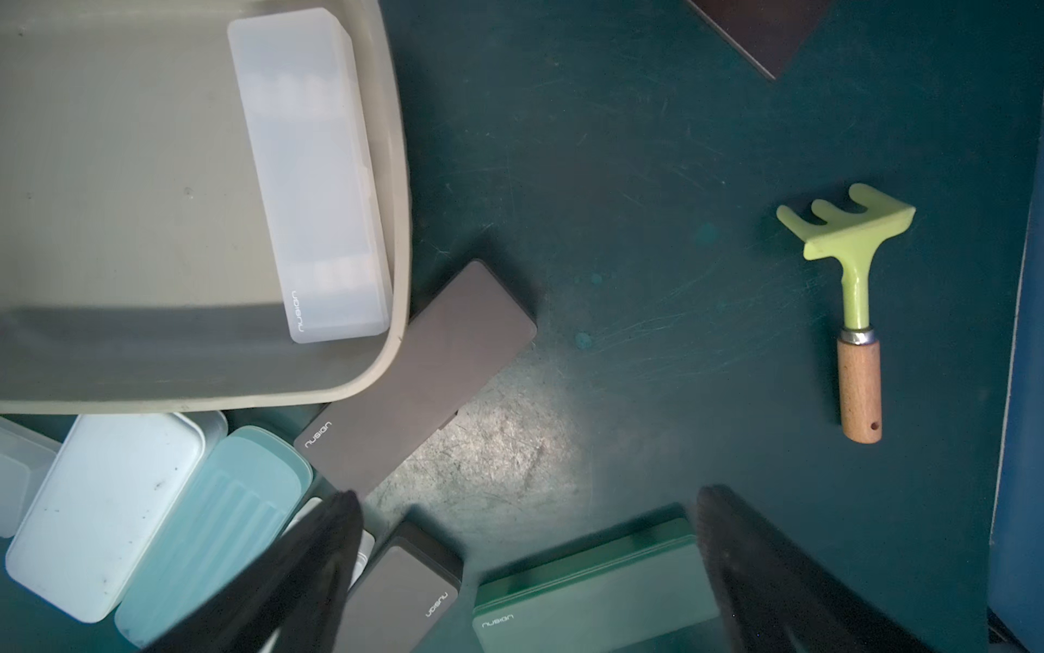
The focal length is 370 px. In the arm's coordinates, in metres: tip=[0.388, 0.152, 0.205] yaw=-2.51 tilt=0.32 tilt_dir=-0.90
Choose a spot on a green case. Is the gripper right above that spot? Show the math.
Green case: at (628, 590)
Going straight down, the gripper lands at: (525, 346)
Offset right in the picture ≈ 0.086 m
Offset up in the picture ≈ -0.188 m
Picture right, in the arm's axes = (cos(yaw), sin(yaw)) = (cos(-2.51), sin(-2.51)) = (-0.807, -0.590)
Picture up, in the arm's axes = (-sin(yaw), cos(yaw)) = (0.590, -0.807)
Move = offset right * picture right + offset up * picture up = 0.086 * (-0.807, -0.590) + (-0.188) * (0.590, -0.807) = (-0.180, 0.101) m
New position = tip + move = (0.388, 0.152) + (-0.180, 0.101) = (0.208, 0.253) m
Length of the move = sqrt((-0.180)^2 + 0.101^2) = 0.206 m
Lined up (within 0.02 m)? 0.206 >= 0.02, so no
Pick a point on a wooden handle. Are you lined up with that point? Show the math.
Wooden handle: at (857, 357)
Going straight down, the gripper lands at: (525, 346)
Offset right in the picture ≈ 0.240 m
Offset up in the picture ≈ -0.001 m
Picture right, in the arm's axes = (cos(yaw), sin(yaw)) = (cos(-2.51), sin(-2.51)) = (-0.807, -0.590)
Picture up, in the arm's axes = (-sin(yaw), cos(yaw)) = (0.590, -0.807)
Move = offset right * picture right + offset up * picture up = 0.240 * (-0.807, -0.590) + (-0.001) * (0.590, -0.807) = (-0.194, -0.141) m
New position = tip + move = (0.388, 0.152) + (-0.194, -0.141) = (0.194, 0.011) m
Length of the move = sqrt((-0.194)^2 + (-0.141)^2) = 0.240 m
Lined up (within 0.02 m)? 0.240 >= 0.02, so no
